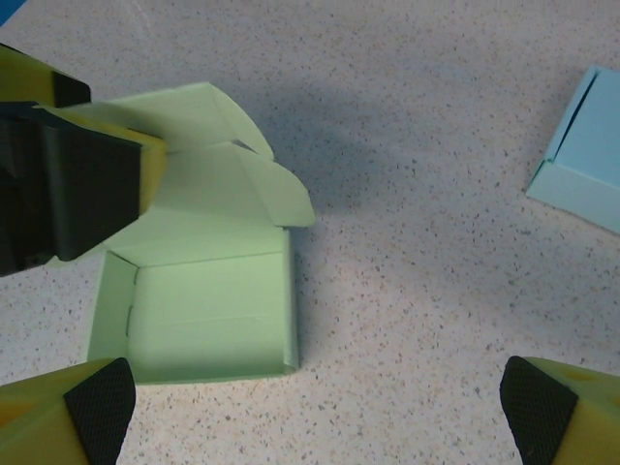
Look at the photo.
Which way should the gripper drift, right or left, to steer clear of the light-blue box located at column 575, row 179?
Left.
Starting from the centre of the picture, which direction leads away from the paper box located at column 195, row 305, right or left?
Right.
